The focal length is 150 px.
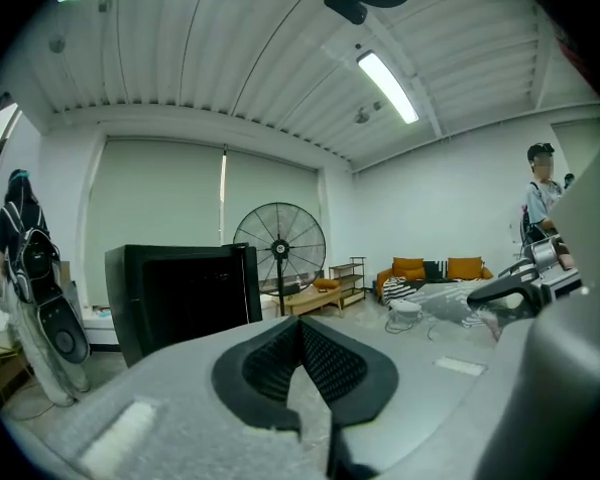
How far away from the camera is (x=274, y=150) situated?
2.252m

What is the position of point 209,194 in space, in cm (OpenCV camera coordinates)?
(-118.7, -60.8, 177.5)

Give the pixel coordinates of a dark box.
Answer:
(184, 291)

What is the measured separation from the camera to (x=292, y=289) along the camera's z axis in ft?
6.256

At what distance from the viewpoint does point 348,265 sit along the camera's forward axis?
274.6 cm

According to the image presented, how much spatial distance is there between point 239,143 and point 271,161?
0.595 m

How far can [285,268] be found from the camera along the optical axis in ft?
4.478

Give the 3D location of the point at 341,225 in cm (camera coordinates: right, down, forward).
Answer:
(80.4, -28.6, 290.0)

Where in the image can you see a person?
[541, 191]

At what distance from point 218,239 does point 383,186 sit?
10.432ft

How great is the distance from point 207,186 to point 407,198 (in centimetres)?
333.7

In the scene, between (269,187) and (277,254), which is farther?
(269,187)

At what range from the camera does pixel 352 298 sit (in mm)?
2433

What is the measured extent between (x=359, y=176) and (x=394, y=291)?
8.407ft

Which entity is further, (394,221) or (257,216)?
(394,221)

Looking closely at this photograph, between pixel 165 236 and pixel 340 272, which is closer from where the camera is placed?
pixel 165 236

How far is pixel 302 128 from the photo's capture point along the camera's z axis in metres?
2.116

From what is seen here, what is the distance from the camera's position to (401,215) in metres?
2.593

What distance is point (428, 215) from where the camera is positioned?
222.6 cm
